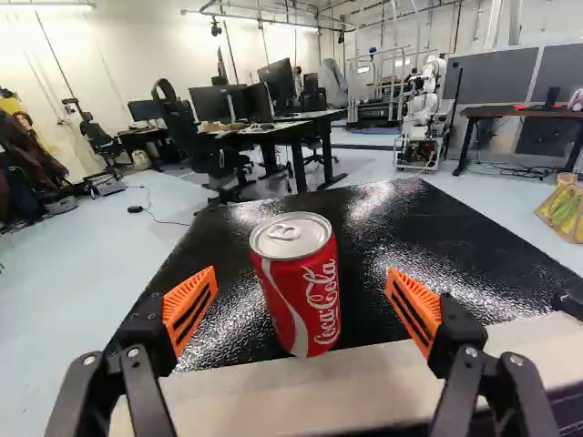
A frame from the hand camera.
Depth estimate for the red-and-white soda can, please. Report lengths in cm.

13.9 centimeters from the camera.

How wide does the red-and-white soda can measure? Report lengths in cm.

5.1 centimeters, roughly.

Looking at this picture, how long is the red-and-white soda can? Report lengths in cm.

I'd put the red-and-white soda can at 11.3 centimeters.

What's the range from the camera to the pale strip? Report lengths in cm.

15.3 centimeters.

